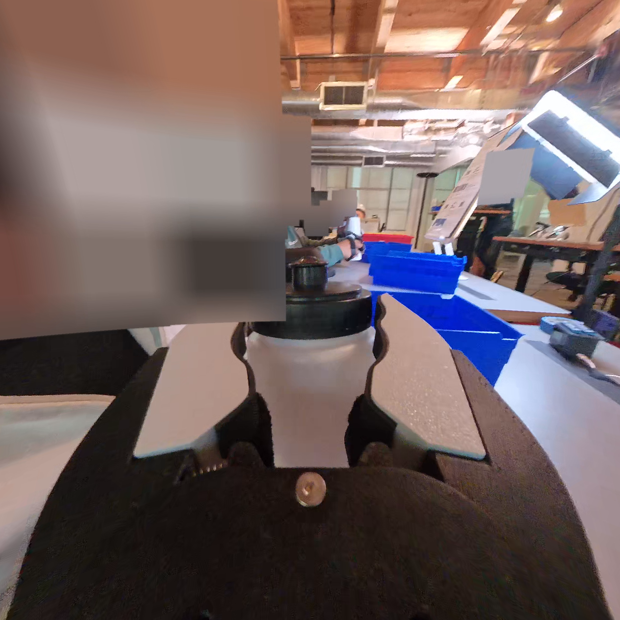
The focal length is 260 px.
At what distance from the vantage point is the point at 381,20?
9.413 feet

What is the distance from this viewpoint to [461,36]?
358.7 centimetres

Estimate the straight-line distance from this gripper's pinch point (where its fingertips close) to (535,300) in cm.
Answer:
94.6

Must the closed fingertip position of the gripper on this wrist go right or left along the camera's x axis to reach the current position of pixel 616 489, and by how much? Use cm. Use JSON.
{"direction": "right", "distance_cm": 31.1}

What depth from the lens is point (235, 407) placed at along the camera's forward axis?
7.0cm

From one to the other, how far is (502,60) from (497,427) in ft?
19.707

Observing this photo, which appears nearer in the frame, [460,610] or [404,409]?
[460,610]

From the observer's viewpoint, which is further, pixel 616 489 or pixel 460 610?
pixel 616 489

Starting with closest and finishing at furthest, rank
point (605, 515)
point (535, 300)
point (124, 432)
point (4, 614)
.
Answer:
point (124, 432) → point (4, 614) → point (605, 515) → point (535, 300)

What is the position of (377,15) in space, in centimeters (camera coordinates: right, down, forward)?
(84.6, -371.4, 328.6)

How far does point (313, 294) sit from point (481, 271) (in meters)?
5.150

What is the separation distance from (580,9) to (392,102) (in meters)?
2.195

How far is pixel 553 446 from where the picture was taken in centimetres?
31.0

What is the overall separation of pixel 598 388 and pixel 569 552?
0.576 meters

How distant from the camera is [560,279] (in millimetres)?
2481

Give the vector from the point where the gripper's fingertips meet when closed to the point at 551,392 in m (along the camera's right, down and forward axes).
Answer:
(0.384, 0.138, 0.267)

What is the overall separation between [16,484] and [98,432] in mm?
153

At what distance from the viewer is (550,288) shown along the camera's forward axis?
3.921 m

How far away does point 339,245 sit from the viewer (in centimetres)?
98.0

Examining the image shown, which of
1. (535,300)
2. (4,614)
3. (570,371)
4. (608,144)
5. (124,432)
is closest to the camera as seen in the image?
(124,432)

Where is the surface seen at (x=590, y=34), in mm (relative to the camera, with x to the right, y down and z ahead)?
(3296, -3239, 3053)

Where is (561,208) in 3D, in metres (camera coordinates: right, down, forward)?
(2.135, -0.859, 2.206)

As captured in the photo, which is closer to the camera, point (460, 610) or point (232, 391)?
point (460, 610)

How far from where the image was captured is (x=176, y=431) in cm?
6.4

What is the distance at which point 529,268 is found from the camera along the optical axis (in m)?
2.760

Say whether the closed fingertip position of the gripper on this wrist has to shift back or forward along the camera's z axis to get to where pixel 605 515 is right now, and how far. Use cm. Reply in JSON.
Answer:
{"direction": "forward", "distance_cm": 9.3}

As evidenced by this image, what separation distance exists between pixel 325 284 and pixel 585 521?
32.7cm
